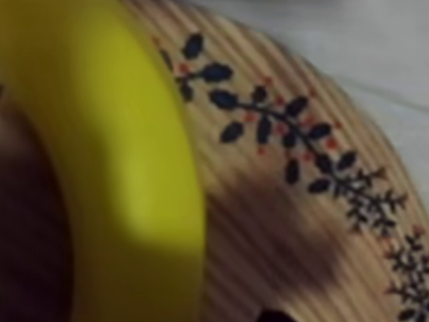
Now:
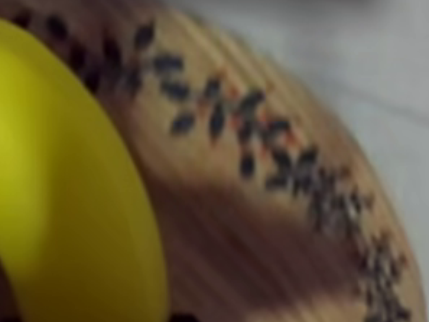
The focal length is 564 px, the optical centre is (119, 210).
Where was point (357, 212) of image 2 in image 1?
[392, 212]
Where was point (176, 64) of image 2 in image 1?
[225, 72]
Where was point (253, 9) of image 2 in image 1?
[289, 17]
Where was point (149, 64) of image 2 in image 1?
[199, 72]
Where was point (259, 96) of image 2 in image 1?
[303, 103]
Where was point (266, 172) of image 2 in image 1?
[309, 175]
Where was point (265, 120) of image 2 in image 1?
[307, 125]
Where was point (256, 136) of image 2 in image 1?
[300, 142]
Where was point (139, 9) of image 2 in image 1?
[186, 18]
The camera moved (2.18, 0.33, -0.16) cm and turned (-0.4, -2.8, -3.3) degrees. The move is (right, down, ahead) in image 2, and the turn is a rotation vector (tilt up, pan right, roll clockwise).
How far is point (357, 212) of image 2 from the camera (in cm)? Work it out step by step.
Match in image 1: (392, 212)
Lens distortion: too large to triangulate
Depth by eye ≈ 16.1 cm
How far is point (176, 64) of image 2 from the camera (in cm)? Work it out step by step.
Match in image 1: (225, 72)
Lens distortion: too large to triangulate
Depth by eye ≈ 14.4 cm
